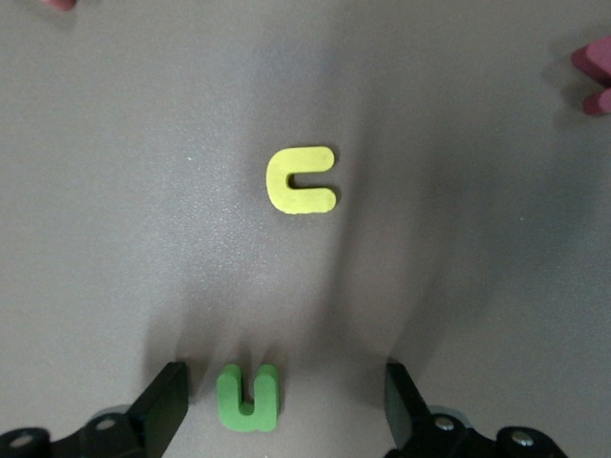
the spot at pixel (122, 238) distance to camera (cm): 14.3
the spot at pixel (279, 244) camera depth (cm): 14.1
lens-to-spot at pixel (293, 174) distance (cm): 13.5
